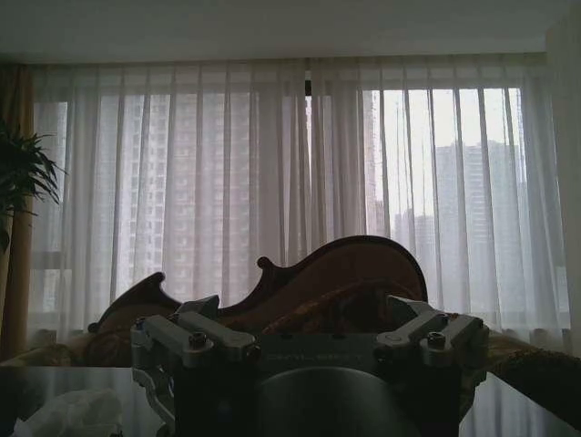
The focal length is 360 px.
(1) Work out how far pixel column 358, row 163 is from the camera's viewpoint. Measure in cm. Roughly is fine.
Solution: It's 248 cm away.
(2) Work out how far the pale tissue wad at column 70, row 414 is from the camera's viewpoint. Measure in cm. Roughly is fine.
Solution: It's 34 cm away.
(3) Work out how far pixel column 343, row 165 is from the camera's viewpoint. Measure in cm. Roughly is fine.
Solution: It's 248 cm away.
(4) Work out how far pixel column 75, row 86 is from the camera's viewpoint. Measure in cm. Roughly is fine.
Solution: It's 257 cm away.
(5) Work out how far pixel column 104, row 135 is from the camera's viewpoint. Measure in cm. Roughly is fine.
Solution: It's 252 cm away.
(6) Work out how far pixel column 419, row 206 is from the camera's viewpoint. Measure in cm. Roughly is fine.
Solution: It's 243 cm away.
